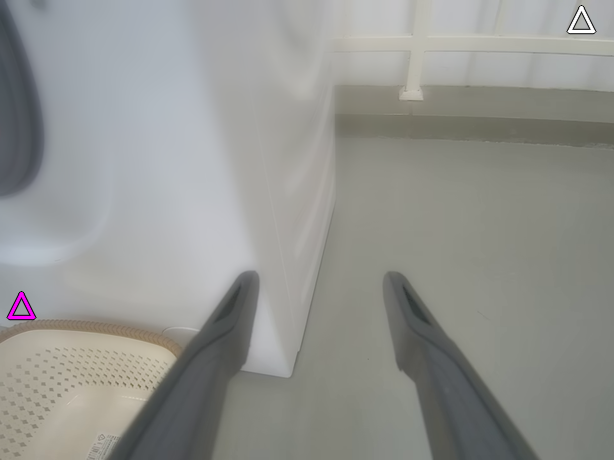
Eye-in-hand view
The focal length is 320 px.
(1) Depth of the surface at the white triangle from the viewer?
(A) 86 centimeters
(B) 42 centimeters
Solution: A
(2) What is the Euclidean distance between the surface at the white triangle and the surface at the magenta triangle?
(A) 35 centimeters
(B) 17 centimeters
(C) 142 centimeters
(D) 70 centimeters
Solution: C
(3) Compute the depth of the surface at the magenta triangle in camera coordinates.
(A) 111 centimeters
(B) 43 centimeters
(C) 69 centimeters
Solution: B
